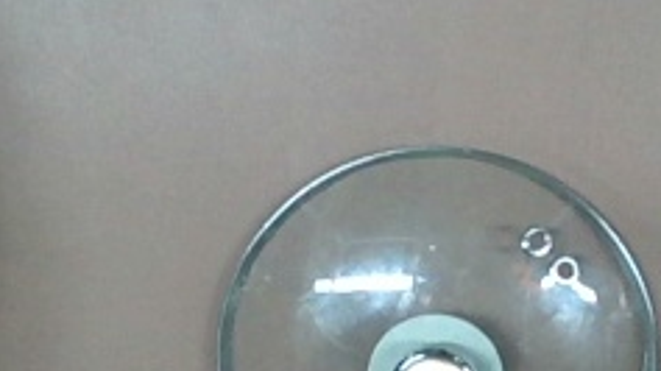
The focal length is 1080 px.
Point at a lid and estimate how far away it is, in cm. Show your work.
Pixel: (436, 364)
Opposite edges: (221, 359), (656, 359)
Span in the image = 656 - 221 = 435 px
Actual span ≈ 23.7 cm
Distance from the camera = focal length × actual span / span in the image = 1080 × 23.7 / 435 = 58.8 cm
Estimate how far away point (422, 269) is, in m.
0.580
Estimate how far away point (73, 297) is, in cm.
59.6
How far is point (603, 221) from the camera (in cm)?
57.3
